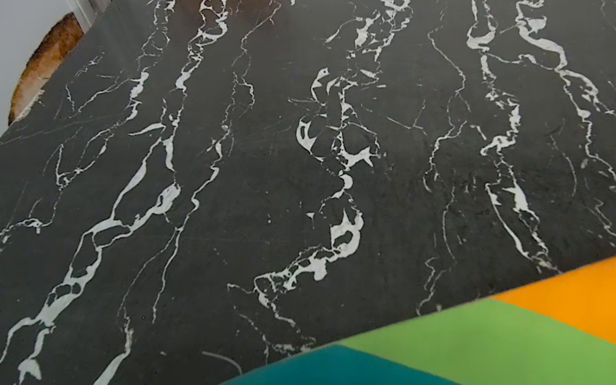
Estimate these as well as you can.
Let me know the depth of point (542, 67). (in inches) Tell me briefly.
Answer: From the viewpoint of this photo, point (542, 67) is 10.5 in away.
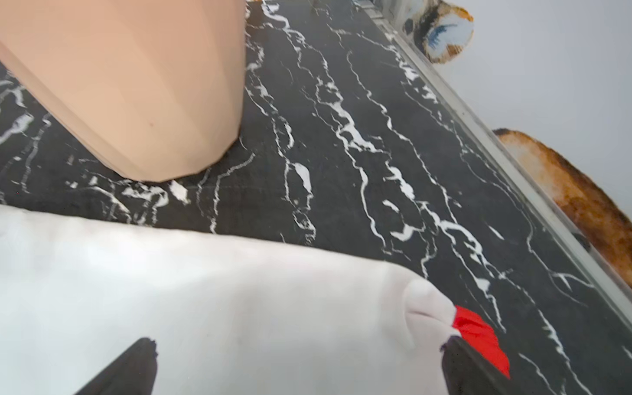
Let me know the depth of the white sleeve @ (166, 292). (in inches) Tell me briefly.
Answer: From the viewpoint of this photo, the white sleeve @ (166, 292) is 6.0 in away.
